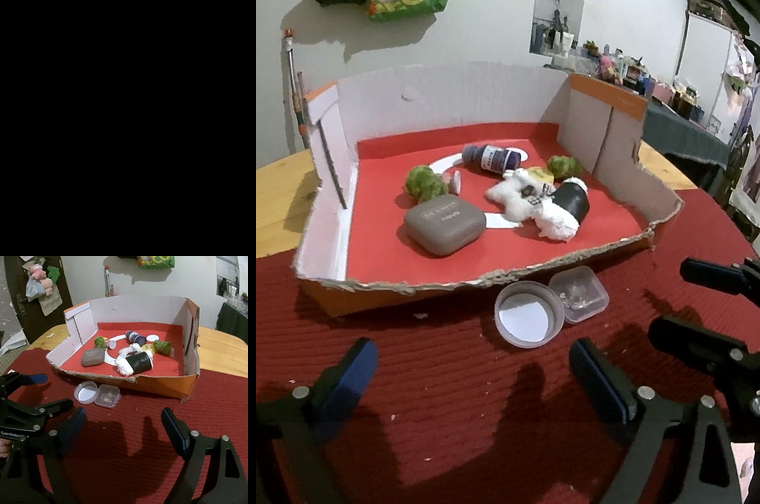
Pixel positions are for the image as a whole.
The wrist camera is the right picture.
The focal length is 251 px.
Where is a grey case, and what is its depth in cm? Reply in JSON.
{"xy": [444, 228], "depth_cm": 15.8}
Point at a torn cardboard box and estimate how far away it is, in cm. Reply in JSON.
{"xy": [399, 287], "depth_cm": 10.6}
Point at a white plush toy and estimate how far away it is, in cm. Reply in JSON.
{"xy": [527, 205], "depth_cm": 19.0}
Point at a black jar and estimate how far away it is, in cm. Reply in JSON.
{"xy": [573, 199], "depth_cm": 17.8}
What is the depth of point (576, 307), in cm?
14.3
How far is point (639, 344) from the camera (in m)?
0.136
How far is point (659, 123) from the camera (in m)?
0.639
